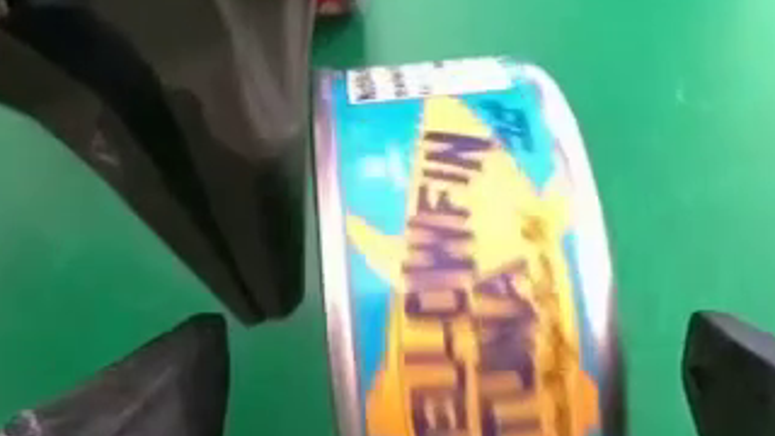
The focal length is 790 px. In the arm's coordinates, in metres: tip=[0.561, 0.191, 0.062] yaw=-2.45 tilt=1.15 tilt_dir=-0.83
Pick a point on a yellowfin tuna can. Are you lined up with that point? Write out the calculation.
Yellowfin tuna can: at (466, 335)
Spot straight below the gripper: (473, 355)
Error right in the picture ~ -0.001 m
Error up in the picture ~ -0.004 m
Picture right, in the arm's axes = (cos(yaw), sin(yaw)) = (cos(-2.45), sin(-2.45)) = (-0.770, -0.638)
Picture up, in the arm's axes = (-sin(yaw), cos(yaw)) = (0.638, -0.770)
Move = error right * picture right + error up * picture up = -0.001 * (-0.770, -0.638) + (-0.004) * (0.638, -0.770) = (-0.002, 0.004) m
Goal = tip + move = (0.561, 0.191) + (-0.002, 0.004) = (0.559, 0.195) m
Length of the move = sqrt((-0.002)**2 + 0.004**2) = 0.004 m
Lined up (within 0.02 m)? 0.004 < 0.02, so yes
